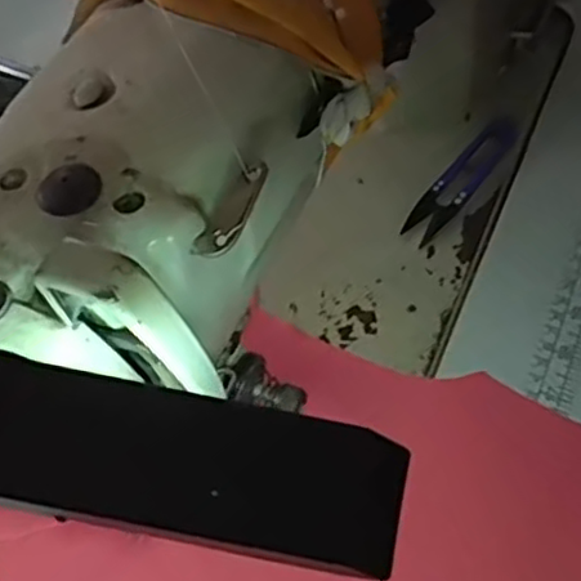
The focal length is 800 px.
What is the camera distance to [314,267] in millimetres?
455

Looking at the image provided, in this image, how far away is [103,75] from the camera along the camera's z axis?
0.809 feet

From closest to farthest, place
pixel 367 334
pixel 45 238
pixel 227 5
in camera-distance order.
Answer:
pixel 45 238
pixel 227 5
pixel 367 334

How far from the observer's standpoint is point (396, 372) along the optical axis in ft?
1.378

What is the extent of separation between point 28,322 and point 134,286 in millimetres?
40

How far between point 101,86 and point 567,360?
0.280m

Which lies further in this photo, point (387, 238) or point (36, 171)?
point (387, 238)

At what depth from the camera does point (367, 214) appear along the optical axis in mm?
474

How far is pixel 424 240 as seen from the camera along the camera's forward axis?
1.493 ft

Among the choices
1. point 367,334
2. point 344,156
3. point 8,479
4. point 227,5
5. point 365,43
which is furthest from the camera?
point 344,156

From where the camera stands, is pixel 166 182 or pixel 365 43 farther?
pixel 365 43

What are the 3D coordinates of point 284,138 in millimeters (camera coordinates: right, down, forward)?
(-2, -50, 259)

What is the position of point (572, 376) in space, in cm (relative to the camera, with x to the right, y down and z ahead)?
(14.6, 4.5, 40.6)

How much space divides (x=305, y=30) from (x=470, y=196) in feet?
0.771

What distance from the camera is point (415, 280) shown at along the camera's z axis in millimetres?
446

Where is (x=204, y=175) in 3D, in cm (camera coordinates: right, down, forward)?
(-2.4, -3.3, 23.0)

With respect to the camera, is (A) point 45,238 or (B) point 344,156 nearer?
(A) point 45,238

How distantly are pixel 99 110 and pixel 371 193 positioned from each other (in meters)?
0.262

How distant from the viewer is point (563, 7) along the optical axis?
0.534 meters

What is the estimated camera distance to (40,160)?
231 mm

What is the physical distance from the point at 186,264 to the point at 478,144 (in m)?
0.301

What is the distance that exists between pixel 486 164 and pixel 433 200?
0.040 meters

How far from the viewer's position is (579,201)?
46.6cm
